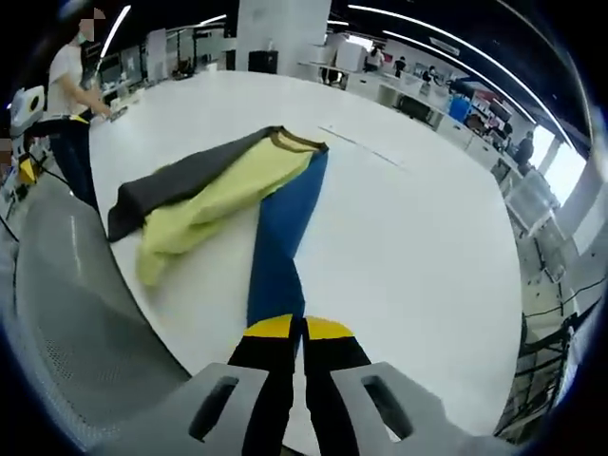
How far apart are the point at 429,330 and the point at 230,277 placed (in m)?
0.277

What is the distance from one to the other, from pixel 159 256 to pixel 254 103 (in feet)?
2.163

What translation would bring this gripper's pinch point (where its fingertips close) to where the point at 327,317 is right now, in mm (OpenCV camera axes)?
(20, 48, 89)

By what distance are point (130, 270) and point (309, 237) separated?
274 millimetres

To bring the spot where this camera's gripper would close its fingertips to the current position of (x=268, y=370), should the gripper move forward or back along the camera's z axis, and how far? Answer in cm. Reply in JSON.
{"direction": "back", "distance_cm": 6.7}

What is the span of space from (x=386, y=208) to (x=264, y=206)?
0.215 meters

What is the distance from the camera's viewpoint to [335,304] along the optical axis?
0.747 ft

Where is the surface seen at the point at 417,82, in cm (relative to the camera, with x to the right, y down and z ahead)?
(127.2, -160.1, 146.4)

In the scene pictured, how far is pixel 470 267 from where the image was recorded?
0.281 metres

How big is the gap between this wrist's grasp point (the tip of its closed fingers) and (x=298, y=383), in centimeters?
11.4

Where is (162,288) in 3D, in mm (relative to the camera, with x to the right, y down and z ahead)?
(-178, 76, 208)

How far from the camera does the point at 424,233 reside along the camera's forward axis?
1.041ft

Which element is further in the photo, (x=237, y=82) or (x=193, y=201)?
(x=237, y=82)

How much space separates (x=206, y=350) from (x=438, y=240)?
40.1cm

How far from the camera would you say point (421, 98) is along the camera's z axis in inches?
61.90

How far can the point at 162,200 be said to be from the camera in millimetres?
257

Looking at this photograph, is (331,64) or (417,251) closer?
(417,251)

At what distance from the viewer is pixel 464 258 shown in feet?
0.955

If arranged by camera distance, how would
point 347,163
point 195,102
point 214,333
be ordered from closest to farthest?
point 214,333, point 347,163, point 195,102

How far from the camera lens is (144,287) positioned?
0.665 feet

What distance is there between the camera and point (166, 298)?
0.659 ft

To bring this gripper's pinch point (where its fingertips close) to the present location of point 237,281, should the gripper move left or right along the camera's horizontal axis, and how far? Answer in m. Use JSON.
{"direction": "left", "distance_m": 0.089}

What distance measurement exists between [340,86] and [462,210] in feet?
12.301

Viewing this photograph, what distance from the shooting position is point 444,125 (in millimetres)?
1529

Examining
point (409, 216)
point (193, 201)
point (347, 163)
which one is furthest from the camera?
point (347, 163)

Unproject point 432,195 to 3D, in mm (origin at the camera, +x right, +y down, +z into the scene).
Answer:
(312, -81, 397)
